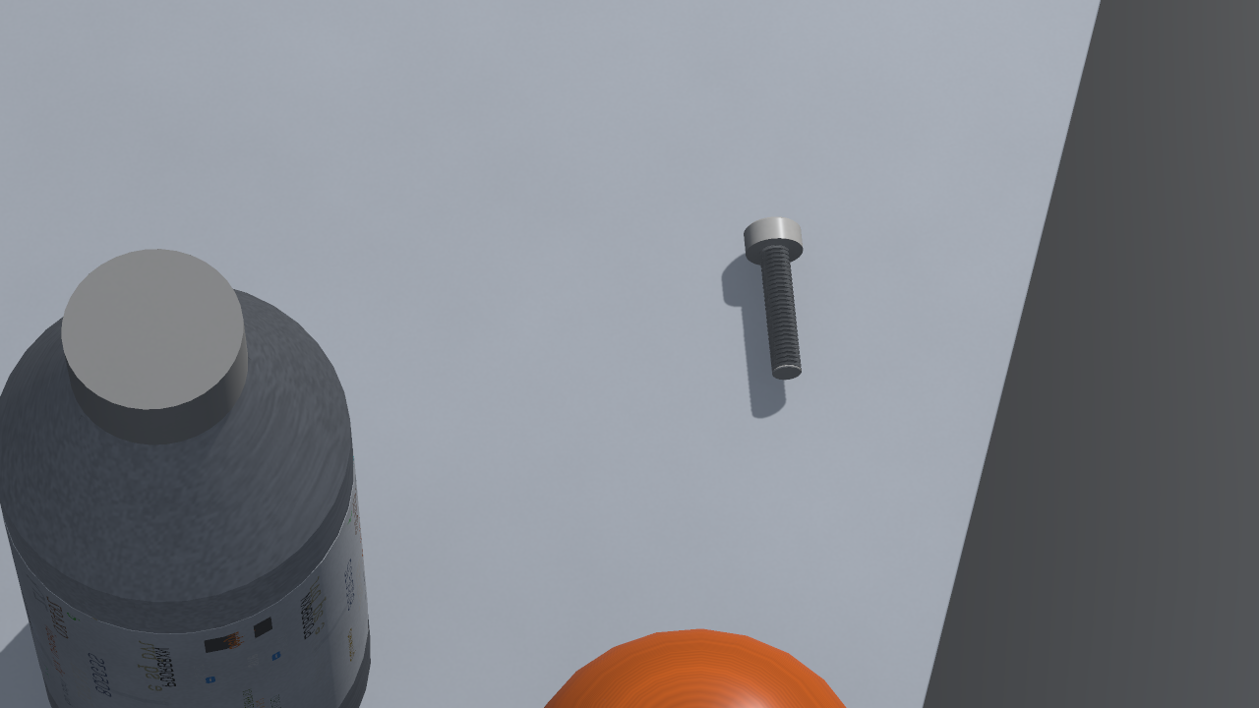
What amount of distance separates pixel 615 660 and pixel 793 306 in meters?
0.111

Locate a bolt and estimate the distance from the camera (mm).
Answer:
[775, 260], 926 mm

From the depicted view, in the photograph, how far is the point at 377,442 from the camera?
3.005ft

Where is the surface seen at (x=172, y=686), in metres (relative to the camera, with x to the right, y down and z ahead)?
(-0.080, 0.059, 0.830)

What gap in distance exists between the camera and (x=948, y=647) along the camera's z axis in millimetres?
896

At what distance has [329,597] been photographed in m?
0.832

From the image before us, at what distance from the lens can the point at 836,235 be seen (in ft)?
3.079

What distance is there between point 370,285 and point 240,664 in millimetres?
126

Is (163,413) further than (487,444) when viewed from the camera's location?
No

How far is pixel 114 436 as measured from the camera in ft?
2.576

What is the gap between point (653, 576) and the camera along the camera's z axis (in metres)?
0.903

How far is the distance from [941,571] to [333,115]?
156 mm

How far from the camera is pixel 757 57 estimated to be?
0.957 metres

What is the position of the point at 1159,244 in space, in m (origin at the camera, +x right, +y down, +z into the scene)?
(0.105, -0.022, 0.938)

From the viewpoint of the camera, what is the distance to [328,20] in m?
0.960

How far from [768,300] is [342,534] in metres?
0.133

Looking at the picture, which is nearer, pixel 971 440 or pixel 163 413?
pixel 163 413

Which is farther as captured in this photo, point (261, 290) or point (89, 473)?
point (261, 290)
